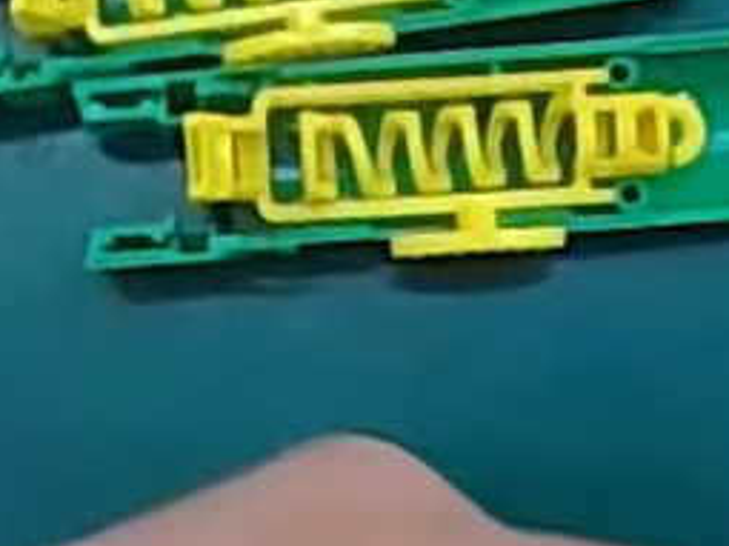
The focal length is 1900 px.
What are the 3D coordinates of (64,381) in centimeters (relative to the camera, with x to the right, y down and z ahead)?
(-3.1, 1.1, 19.7)

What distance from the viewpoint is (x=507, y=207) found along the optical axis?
18.6cm

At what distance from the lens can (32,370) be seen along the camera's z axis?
19.6 cm

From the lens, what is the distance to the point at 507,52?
7.40 inches

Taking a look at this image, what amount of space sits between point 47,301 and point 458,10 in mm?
52

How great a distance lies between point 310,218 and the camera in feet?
0.60

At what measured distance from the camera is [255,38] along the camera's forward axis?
0.19 metres

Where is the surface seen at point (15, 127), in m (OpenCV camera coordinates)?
(-0.036, -0.015, 0.199)

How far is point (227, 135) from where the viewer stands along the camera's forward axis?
183 mm

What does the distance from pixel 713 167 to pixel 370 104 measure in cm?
3.5

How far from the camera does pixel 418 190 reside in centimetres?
18.5

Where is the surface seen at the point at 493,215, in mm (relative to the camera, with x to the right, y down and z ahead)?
(13, -6, 185)

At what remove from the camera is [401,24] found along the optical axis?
18.8cm

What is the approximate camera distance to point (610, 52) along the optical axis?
188mm
